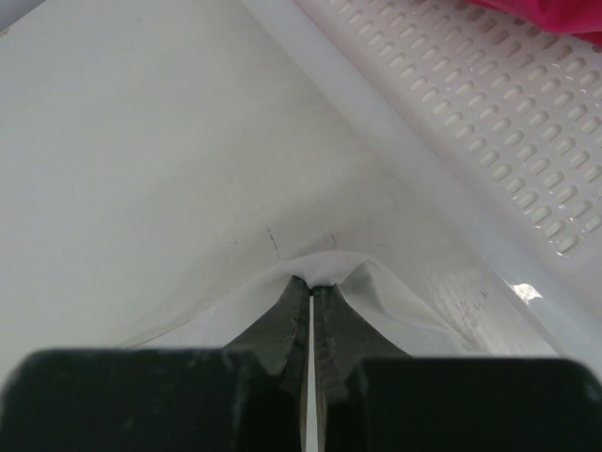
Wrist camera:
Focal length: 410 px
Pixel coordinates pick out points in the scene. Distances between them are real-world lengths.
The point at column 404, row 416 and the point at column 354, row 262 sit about 197 mm from each other.
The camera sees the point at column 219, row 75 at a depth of 264 mm.
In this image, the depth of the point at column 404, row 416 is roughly 30 mm.
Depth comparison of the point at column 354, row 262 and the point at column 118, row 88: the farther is the point at column 118, row 88.
